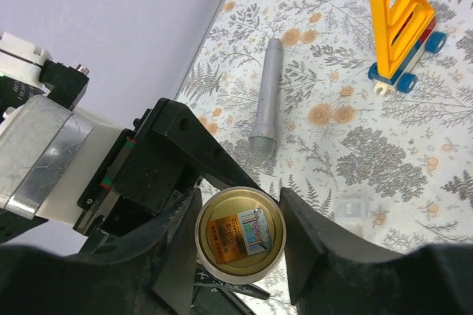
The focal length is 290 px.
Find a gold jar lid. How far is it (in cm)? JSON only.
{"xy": [240, 199], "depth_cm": 12.8}
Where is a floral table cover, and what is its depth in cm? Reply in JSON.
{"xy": [419, 152], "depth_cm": 38.4}
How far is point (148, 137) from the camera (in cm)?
16.4
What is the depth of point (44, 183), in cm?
11.1
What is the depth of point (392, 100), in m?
0.421
